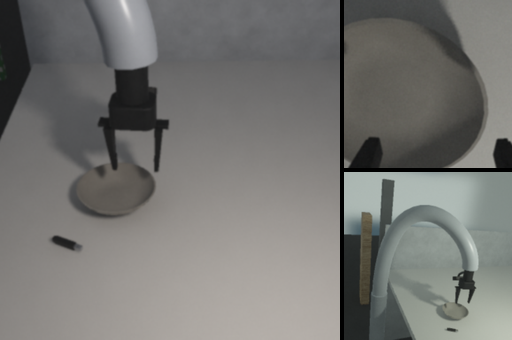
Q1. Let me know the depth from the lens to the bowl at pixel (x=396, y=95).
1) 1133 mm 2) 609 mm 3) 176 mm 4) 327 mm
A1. 3

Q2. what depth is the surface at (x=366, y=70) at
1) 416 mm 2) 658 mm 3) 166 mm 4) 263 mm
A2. 3

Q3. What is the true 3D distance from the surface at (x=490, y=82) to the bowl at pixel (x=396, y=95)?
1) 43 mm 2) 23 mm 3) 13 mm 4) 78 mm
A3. 4

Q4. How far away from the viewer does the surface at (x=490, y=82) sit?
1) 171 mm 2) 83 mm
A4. 1

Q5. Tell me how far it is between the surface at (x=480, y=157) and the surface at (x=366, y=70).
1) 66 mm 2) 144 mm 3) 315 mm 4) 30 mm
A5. 2

